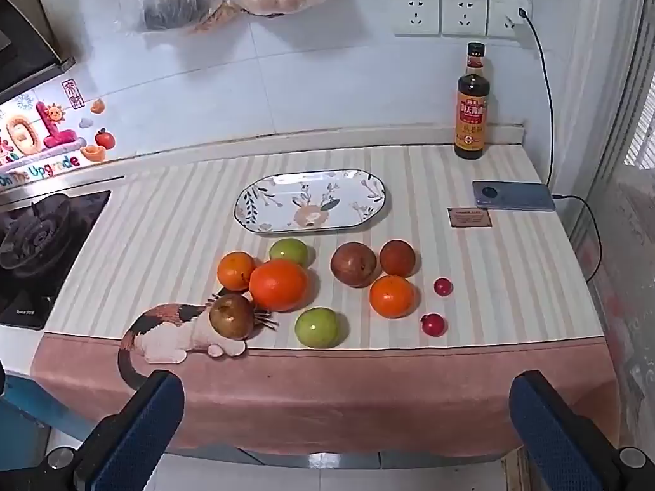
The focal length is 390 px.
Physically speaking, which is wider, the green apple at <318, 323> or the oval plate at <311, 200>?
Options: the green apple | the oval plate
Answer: the oval plate
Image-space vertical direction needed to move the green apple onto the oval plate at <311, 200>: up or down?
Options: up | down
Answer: up
